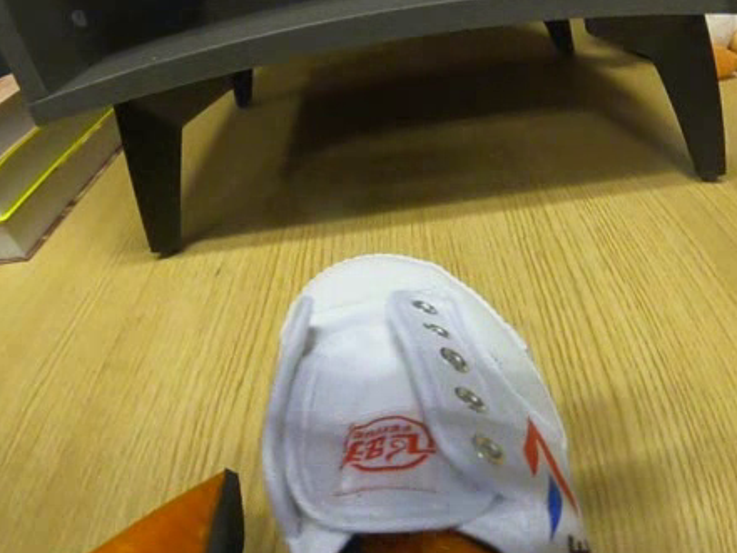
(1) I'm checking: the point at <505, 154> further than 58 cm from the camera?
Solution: Nope.
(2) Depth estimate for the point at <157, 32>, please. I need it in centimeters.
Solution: 29.3 cm.
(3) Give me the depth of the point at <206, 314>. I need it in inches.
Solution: 9.7 in.
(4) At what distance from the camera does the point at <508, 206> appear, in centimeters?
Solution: 26.2 cm.
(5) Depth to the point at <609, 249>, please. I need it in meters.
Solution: 0.225 m.
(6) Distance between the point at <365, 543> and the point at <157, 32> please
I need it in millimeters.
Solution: 332 mm.
